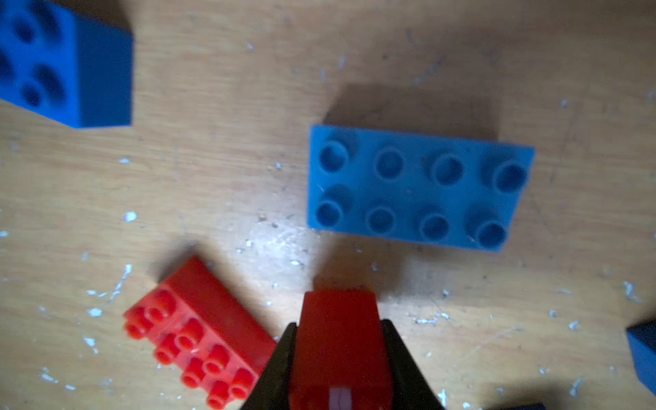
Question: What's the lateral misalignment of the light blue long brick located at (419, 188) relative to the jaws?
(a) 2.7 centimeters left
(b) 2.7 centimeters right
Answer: (b)

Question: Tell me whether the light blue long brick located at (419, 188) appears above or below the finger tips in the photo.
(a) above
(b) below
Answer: (a)

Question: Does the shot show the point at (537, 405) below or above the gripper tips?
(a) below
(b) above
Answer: (a)

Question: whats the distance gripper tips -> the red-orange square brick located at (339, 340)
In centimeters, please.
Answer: 1.6 centimeters

